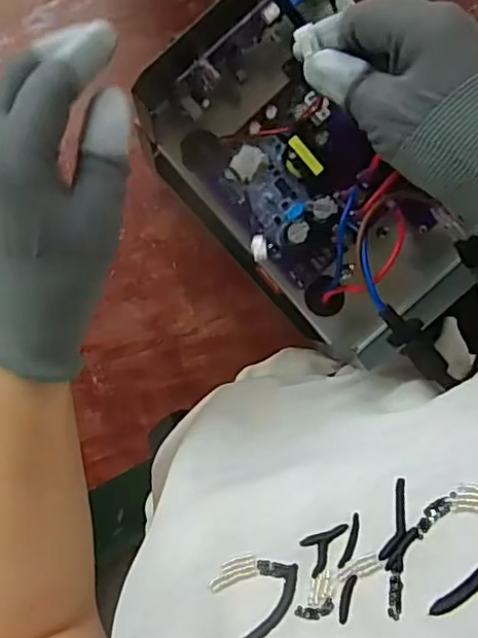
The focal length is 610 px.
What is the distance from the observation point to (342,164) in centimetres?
39.5

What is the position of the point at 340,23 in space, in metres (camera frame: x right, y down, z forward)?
(0.051, -0.144, 0.326)

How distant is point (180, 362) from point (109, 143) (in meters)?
0.28

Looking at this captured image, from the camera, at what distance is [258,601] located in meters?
0.22

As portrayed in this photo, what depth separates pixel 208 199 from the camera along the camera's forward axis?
410mm

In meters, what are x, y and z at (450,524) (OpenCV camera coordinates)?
(0.077, 0.076, 0.214)

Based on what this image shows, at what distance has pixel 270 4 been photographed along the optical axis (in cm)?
35.1

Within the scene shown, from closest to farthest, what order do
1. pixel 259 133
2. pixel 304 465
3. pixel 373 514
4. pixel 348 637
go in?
pixel 348 637, pixel 373 514, pixel 304 465, pixel 259 133

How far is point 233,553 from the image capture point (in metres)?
0.23

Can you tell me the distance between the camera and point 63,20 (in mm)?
546

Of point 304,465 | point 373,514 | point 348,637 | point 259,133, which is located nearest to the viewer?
point 348,637

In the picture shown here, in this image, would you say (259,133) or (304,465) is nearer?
(304,465)

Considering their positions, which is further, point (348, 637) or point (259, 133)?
point (259, 133)

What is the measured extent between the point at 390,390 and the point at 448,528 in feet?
0.52

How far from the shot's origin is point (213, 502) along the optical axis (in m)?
0.26

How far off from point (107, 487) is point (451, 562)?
1.216 ft

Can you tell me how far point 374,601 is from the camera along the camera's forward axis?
0.21 meters

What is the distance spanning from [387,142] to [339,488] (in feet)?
0.56

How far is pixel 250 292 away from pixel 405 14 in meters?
0.28

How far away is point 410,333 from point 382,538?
150 millimetres

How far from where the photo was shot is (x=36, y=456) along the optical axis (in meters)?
0.30

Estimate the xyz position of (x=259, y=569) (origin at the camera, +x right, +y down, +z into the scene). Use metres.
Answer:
(0.008, 0.099, 0.228)
